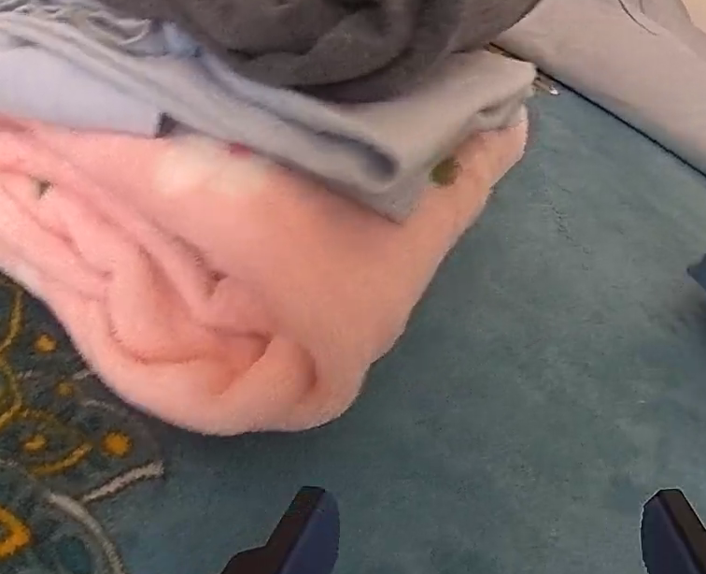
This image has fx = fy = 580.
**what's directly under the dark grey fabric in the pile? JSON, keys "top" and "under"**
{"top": "dark grey fabric", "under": "folded light grey fabric"}

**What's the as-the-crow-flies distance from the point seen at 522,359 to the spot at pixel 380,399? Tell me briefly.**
Estimated: 6.8 centimetres.

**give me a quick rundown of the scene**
A pile of soft fabrics sits on a teal carpet-like surface with a yellow and white pattern at the lower left. The gripper's two dark fingertips show at the bottom edge, and there's a pale greyish surface at the upper right.

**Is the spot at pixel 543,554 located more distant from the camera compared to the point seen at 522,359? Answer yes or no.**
no

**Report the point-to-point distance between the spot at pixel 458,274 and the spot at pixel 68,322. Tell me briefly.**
The distance is about 15.8 centimetres.

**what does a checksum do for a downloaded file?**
It lets you check that the file wasn't corrupted or changed by comparing a computed value with the expected one.

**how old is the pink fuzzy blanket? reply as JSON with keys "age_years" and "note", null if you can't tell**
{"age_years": null, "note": "can't tell the blanket's age from a photo"}

